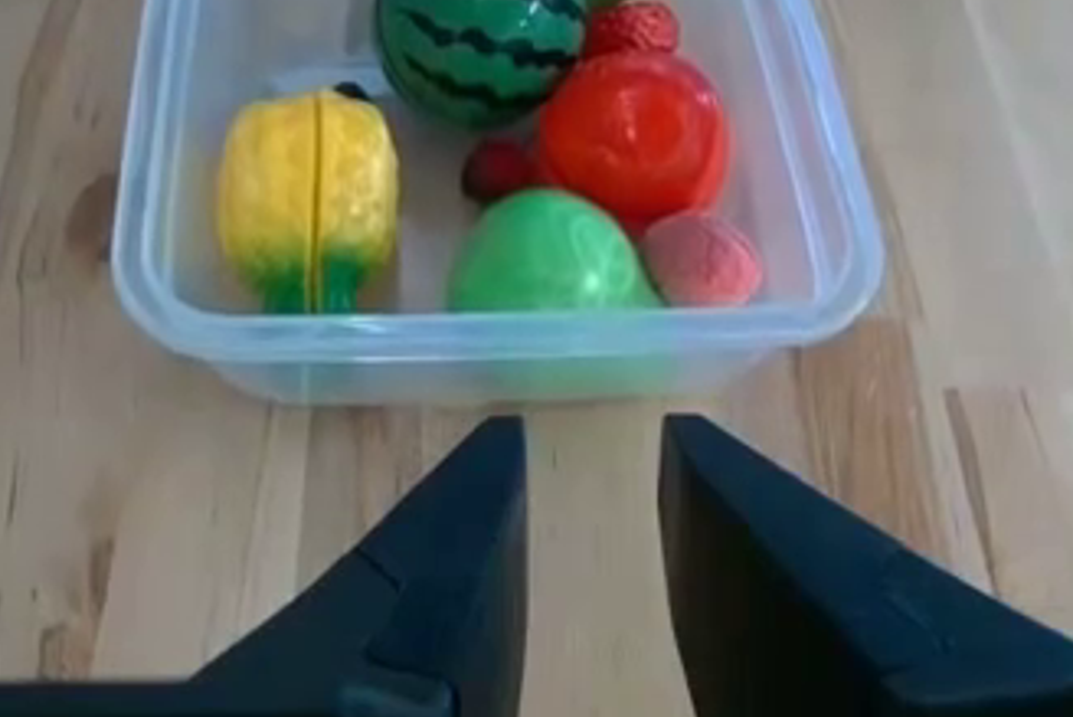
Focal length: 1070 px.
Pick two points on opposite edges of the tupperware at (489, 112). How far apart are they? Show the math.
True span ≈ 17.2 cm
Edge pixels: (132, 112), (842, 112)
Apparent span = 842 - 132 = 710 px
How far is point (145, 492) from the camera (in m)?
0.269
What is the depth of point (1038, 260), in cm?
33.6
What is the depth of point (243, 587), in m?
0.258
